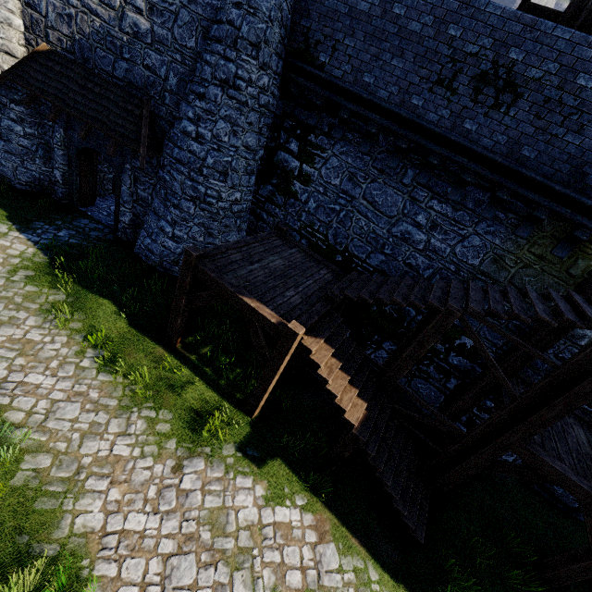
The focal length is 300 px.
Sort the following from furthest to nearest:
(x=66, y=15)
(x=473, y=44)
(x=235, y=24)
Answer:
(x=66, y=15) → (x=235, y=24) → (x=473, y=44)

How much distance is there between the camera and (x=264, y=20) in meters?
7.55

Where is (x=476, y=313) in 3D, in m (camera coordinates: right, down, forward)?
(3.78, 0.36, 6.20)

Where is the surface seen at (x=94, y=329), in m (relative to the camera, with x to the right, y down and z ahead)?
(-5.53, 0.93, 8.14)

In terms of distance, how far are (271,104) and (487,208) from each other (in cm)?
709

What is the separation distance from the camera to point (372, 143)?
8.97 m

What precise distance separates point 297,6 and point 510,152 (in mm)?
7108

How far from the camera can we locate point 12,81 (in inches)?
386

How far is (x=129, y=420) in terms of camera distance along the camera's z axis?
6668mm

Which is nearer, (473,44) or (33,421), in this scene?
(33,421)

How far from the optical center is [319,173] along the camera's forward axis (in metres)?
10.2

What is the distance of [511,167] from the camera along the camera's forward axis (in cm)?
725

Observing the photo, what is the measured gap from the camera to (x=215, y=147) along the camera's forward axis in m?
8.81

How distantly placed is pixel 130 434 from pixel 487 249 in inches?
406

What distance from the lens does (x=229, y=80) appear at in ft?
26.6

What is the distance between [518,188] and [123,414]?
10948 millimetres

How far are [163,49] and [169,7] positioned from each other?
98 centimetres

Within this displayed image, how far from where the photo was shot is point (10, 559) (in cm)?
420

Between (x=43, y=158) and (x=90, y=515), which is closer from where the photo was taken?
(x=90, y=515)

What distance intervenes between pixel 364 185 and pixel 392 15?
4.09 metres

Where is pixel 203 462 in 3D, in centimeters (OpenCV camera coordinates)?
(-200, 360, 642)

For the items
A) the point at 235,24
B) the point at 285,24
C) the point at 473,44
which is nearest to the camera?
the point at 473,44
